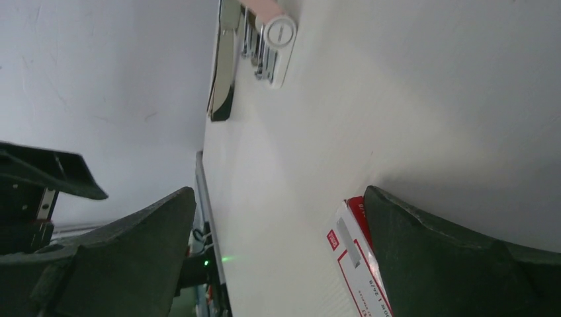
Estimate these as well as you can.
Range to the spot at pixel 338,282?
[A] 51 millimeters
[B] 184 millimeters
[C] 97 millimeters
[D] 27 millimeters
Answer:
B
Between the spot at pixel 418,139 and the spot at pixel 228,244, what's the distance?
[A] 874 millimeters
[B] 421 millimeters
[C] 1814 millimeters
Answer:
B
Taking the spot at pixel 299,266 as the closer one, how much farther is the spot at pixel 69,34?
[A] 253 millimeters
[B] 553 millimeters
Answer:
A
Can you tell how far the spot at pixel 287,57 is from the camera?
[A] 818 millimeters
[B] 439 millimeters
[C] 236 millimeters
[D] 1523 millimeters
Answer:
C
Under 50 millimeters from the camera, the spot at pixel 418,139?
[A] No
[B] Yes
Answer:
A
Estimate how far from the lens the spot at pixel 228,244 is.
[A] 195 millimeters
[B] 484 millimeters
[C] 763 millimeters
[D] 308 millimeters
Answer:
B
